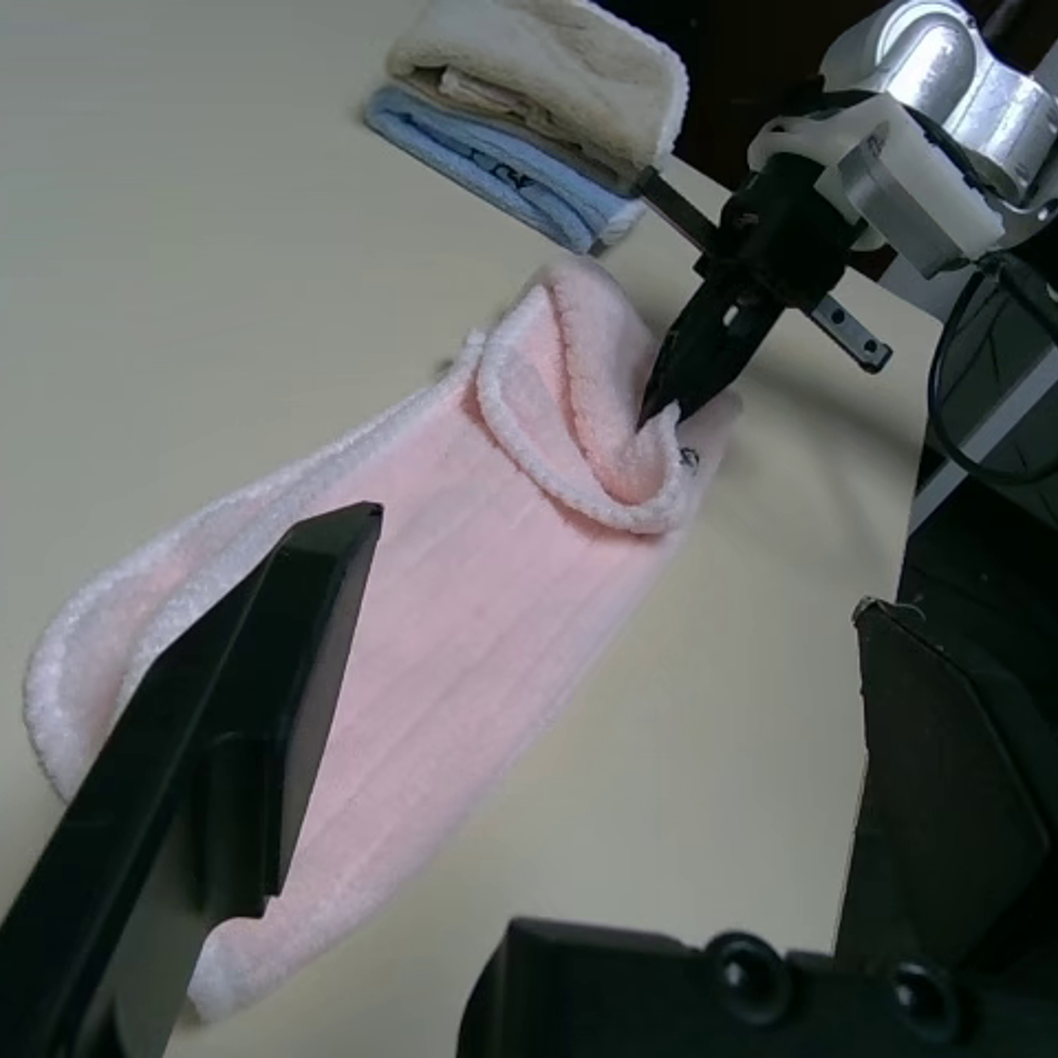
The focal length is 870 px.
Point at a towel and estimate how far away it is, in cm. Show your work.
Position in the image: (492, 164)
Opposite edges: (483, 197), (515, 136)
Size in pixels = sqrt((515 - 483)^2 + (197 - 136)^2) = 69 px
Actual size ≈ 3.7 cm
Distance = focal length * actual size / size in pixels = 870 * 3.7 / 69 = 46.7 cm
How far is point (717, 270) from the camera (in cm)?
37.3
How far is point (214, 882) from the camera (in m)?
0.079
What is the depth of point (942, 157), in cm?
31.1
